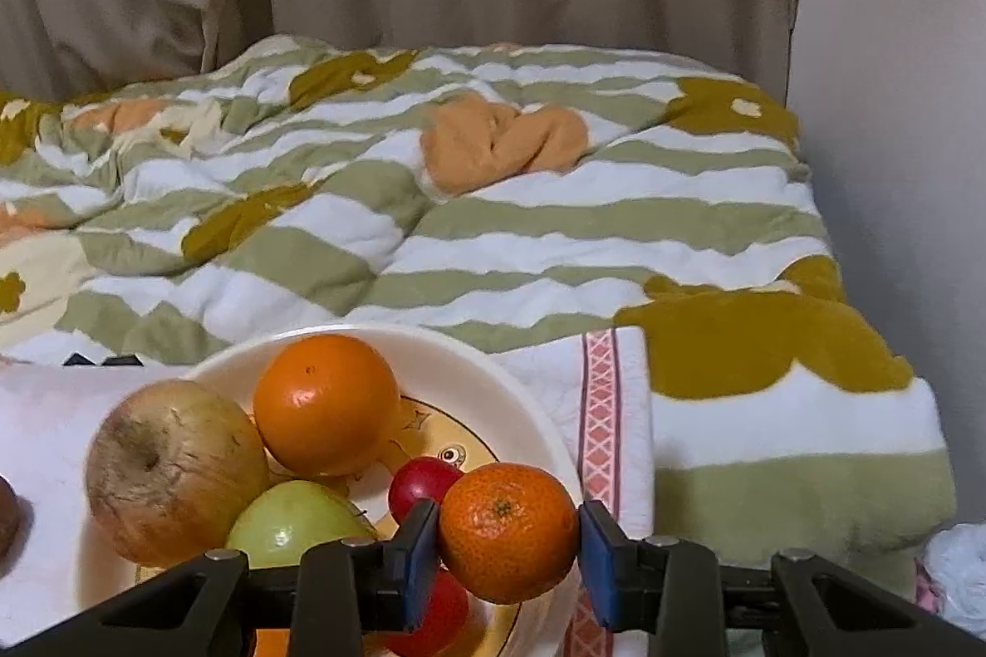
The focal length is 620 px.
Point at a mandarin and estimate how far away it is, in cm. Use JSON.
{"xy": [327, 405], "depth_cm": 22.0}
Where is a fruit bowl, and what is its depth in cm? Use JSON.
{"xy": [470, 416], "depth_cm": 25.3}
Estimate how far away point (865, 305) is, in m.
0.821
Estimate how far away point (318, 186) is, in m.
0.749
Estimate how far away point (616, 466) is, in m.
0.247
